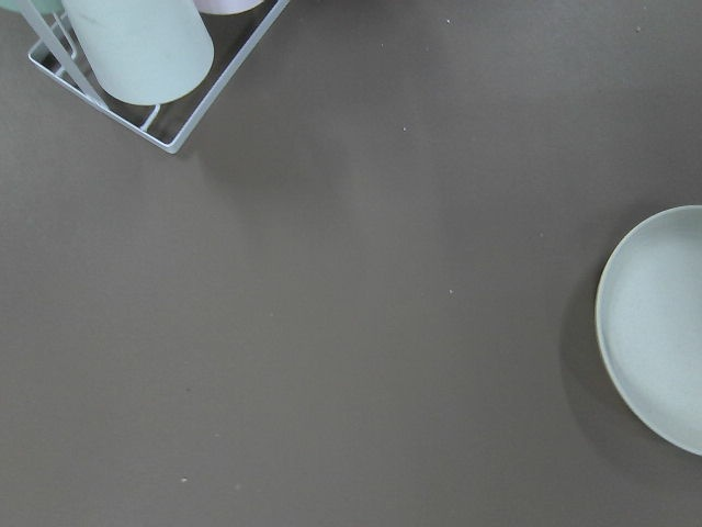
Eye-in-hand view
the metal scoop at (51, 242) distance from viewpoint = No metal scoop visible
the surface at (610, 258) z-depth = 0.411 m
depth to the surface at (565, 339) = 0.410 m
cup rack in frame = True
